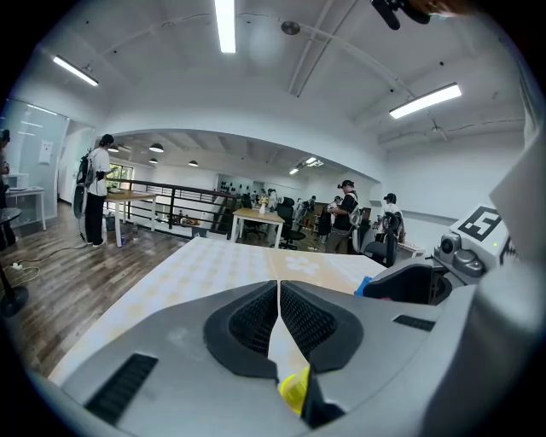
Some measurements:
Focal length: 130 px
Next: the point at x=357, y=150 or the point at x=271, y=296, which is closer to the camera?
a. the point at x=357, y=150
b. the point at x=271, y=296
Answer:
b. the point at x=271, y=296
Find the distance between the point at x=357, y=150 and the point at x=293, y=202.
a. 4.3 feet
b. 6.4 feet
Answer:
b. 6.4 feet
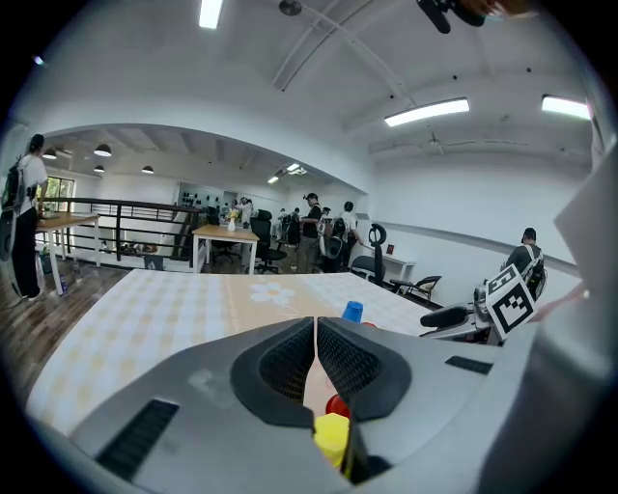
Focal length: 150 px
Next: the point at x=435, y=151 or the point at x=266, y=320, which is closer to the camera?
a. the point at x=435, y=151
b. the point at x=266, y=320
Answer:
b. the point at x=266, y=320
Find the distance between the point at x=305, y=145 and the point at x=396, y=272.
a. 6.6 feet
b. 9.8 feet
Answer:
b. 9.8 feet
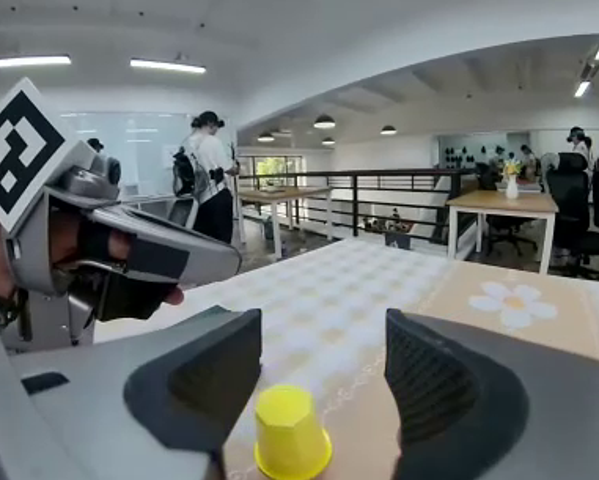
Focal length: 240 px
Next: the point at x=486, y=240 or the point at x=128, y=150, which is closer to the camera?
a. the point at x=128, y=150
b. the point at x=486, y=240
Answer:
b. the point at x=486, y=240
Find the distance between the point at x=486, y=240 and the point at x=332, y=310.
a. 27.0 feet
b. 9.2 feet
c. 13.2 feet
d. 18.8 feet
Answer:
b. 9.2 feet
